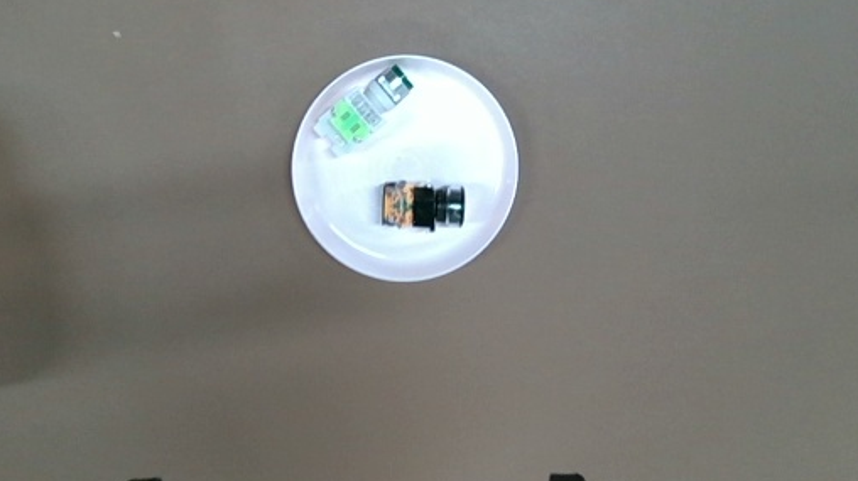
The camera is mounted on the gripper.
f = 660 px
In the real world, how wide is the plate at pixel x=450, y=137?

7.3 inches

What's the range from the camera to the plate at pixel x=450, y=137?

21.3 inches

